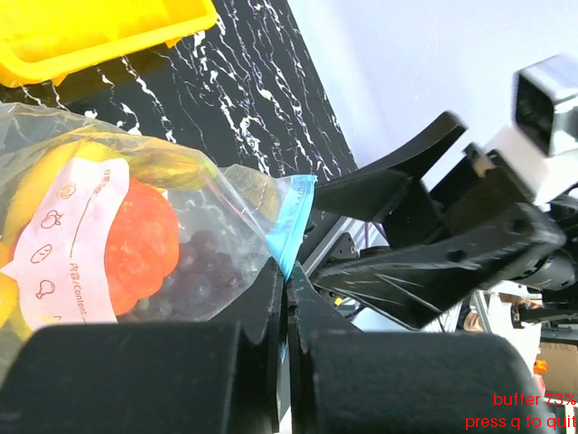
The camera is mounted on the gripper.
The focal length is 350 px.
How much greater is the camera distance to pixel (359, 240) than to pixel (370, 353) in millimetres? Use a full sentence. Pixel (359, 240) sits deeper in the scene than pixel (370, 353), by 685 millimetres.
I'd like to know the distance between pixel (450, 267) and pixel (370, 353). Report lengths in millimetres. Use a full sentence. Measured point to point, pixel (450, 267) and pixel (370, 353) are 175 millimetres apart.
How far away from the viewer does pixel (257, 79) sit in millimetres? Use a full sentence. The camera is separated from pixel (257, 79) by 552 millimetres.
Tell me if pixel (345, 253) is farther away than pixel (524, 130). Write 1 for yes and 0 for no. 1
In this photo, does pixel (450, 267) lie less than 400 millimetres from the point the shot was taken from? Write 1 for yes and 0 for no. 1
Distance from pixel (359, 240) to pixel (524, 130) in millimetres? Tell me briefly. Straight-line distance, pixel (524, 130) to pixel (359, 240): 515 millimetres.
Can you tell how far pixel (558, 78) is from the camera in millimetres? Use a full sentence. The distance from the camera to pixel (558, 78) is 181 millimetres.
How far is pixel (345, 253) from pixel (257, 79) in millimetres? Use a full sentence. The estimated distance from pixel (257, 79) to pixel (345, 253) is 340 millimetres.
